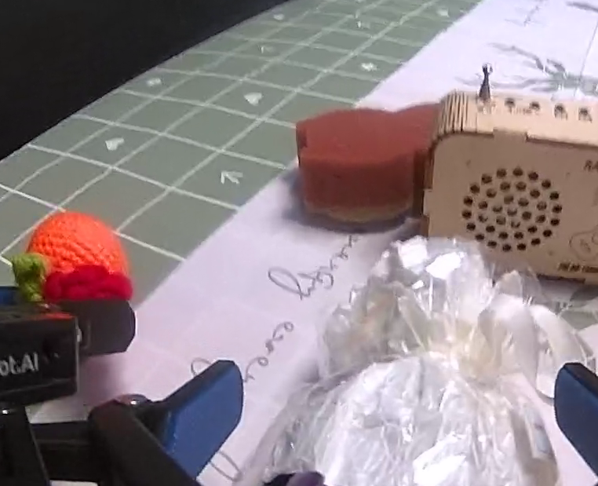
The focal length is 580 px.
- sensor-to-spot at pixel (479,305) distance: 14.9 cm
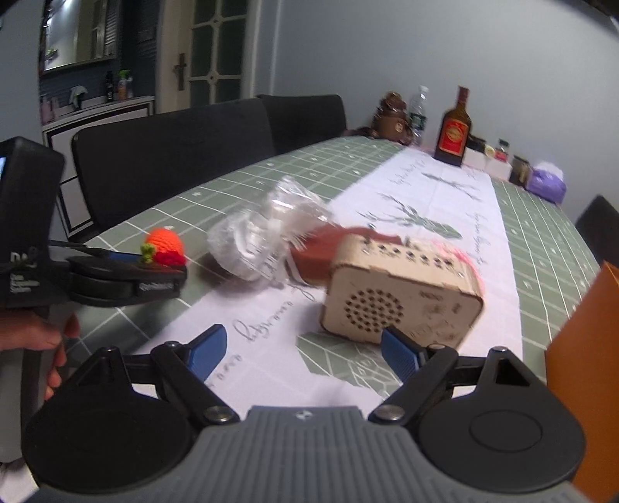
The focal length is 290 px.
- sensor-to-spot at pixel (394,182) distance: 54.4 cm
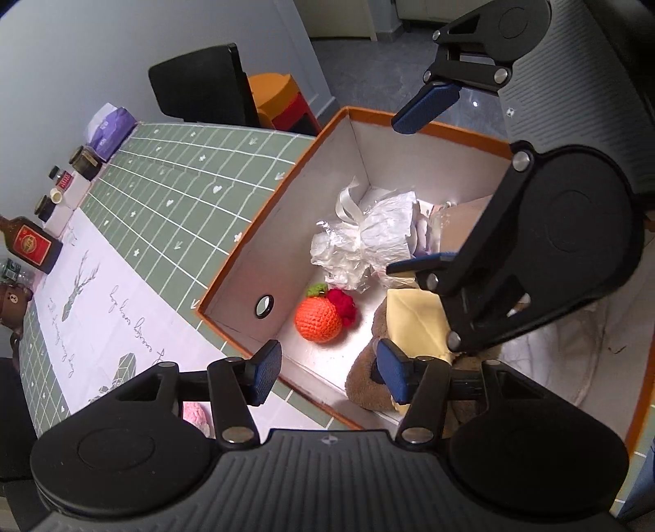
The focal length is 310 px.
- sensor-to-spot at pixel (171,309) distance: 34.7 cm
